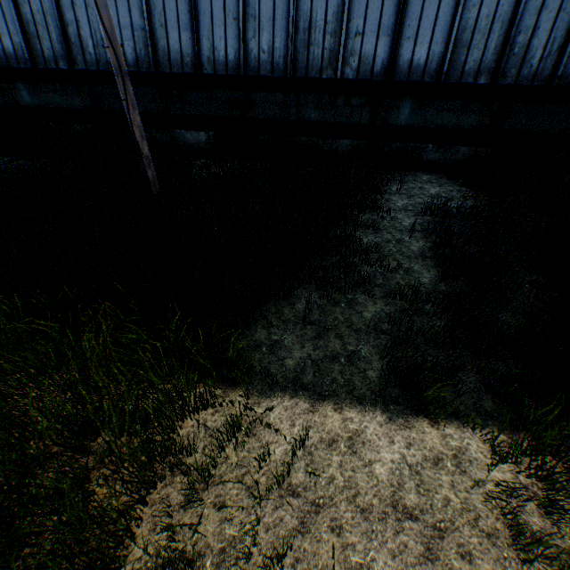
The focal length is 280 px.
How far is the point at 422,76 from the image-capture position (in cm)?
813

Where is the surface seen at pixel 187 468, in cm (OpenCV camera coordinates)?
(-90, 170, 264)

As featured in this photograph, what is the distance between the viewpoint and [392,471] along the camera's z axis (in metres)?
2.65

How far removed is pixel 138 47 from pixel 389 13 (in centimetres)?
746

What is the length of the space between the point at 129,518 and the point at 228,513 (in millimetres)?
756

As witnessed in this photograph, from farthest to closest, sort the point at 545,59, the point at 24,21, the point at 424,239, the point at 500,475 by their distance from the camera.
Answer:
the point at 24,21 > the point at 545,59 > the point at 424,239 > the point at 500,475

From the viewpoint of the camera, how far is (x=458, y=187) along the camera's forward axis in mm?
7973

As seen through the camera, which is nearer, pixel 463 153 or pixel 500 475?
pixel 500 475

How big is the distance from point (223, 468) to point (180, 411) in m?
0.68

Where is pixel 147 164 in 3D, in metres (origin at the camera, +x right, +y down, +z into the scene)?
(-2.81, -2.46, 5.82)

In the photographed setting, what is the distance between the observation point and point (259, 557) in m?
2.19

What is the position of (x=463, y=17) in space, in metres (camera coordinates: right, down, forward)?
(4.68, -7.02, 7.47)

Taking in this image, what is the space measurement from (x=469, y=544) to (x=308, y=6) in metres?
11.2

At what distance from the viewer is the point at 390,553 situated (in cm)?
222

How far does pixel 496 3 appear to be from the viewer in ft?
23.8

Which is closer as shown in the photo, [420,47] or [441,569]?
[441,569]

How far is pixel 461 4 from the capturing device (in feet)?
23.9

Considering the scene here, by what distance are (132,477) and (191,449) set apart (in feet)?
1.63

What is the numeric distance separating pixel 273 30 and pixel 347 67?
7.72ft

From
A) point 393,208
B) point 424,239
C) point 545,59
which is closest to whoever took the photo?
point 424,239

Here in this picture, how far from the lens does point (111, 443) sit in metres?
2.48

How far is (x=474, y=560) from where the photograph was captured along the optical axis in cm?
220

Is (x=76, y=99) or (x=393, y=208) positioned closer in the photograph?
(x=393, y=208)
